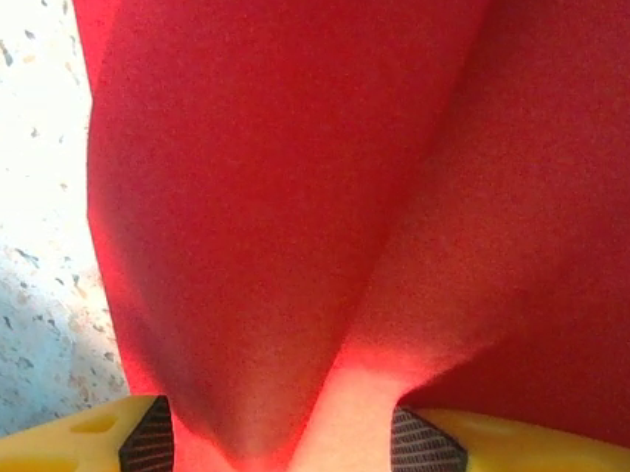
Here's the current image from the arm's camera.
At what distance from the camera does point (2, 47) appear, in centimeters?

About 9.6 centimeters.

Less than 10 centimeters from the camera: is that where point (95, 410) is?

Yes.

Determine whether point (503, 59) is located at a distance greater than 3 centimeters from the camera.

Yes.

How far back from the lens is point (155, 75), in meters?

About 0.080 meters.

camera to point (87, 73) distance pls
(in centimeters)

About 8.8 centimeters.

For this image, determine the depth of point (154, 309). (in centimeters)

About 10.0 centimeters.

